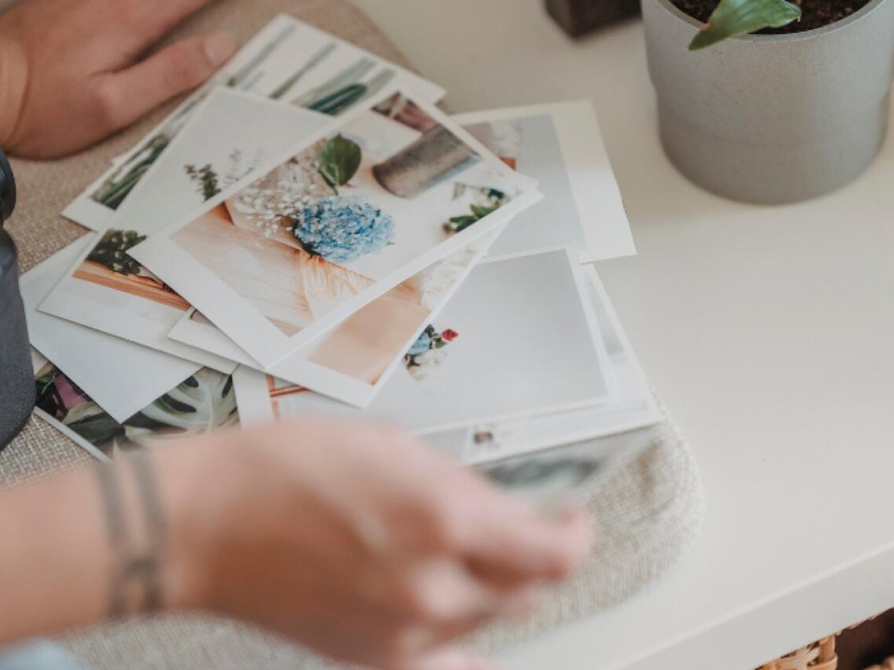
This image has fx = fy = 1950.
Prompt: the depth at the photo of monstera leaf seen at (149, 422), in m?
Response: It's about 0.847 meters away.

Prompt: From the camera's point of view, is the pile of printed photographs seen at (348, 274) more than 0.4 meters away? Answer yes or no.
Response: Yes

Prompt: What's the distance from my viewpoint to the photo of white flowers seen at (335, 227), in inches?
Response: The photo of white flowers seen at (335, 227) sits about 35.0 inches away.

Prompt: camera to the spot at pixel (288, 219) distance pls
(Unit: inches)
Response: It's 35.3 inches away.

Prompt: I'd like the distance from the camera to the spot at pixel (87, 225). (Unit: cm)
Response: That's 92.1 centimeters.

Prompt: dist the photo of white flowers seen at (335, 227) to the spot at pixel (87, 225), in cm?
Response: The distance is about 12.3 centimeters.

